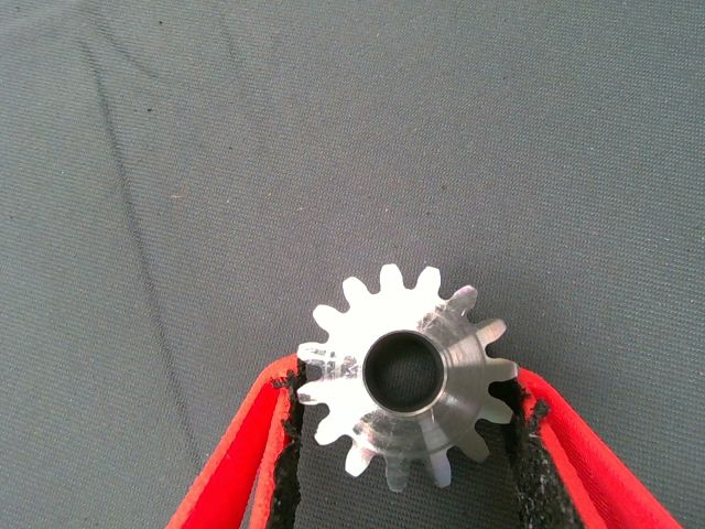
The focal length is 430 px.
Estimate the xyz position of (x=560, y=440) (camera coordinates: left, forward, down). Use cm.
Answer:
(-3.4, 7.3, 3.0)

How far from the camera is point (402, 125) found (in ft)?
0.382

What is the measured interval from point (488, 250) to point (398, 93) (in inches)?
1.99

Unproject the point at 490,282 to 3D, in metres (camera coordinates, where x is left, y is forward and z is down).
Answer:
(-0.032, 0.105, 0.003)

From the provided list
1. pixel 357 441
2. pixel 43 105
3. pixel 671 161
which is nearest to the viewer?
pixel 357 441

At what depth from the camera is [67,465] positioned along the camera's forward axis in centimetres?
10.4

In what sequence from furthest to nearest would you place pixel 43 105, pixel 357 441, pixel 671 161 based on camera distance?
pixel 43 105 → pixel 671 161 → pixel 357 441

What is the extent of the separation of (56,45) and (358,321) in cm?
13.3

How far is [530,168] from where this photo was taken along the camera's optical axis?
0.110 m

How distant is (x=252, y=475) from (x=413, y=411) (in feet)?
0.095

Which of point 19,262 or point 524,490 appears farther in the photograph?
point 19,262

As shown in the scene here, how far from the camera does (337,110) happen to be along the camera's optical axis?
0.119m

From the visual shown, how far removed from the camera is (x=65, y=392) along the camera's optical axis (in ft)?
0.354

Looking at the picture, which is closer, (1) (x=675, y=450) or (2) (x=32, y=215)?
(1) (x=675, y=450)

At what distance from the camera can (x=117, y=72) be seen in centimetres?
12.8

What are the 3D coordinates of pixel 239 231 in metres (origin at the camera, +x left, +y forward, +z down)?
(0.032, 0.114, -0.010)

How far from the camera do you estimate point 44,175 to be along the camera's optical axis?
12.3cm

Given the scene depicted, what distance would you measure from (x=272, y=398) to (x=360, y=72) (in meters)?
0.091

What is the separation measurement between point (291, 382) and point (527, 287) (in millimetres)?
60

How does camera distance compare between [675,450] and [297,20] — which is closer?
[675,450]

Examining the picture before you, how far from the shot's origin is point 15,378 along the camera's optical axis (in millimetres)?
110

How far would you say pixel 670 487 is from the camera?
0.092 m

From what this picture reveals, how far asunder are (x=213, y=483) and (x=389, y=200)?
3.00 inches
